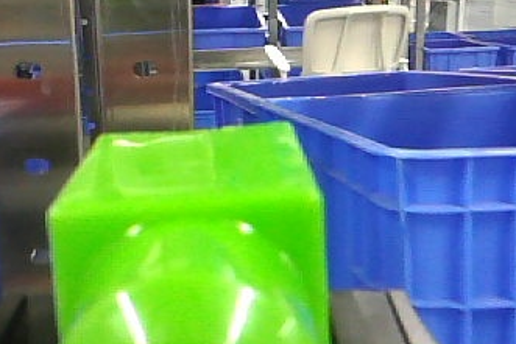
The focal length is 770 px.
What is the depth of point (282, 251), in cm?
9.2
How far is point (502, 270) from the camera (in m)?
0.376
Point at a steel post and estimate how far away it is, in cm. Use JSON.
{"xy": [123, 19], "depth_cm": 35.8}
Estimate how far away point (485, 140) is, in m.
0.909
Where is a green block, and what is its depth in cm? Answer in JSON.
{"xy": [189, 237], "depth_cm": 8.8}
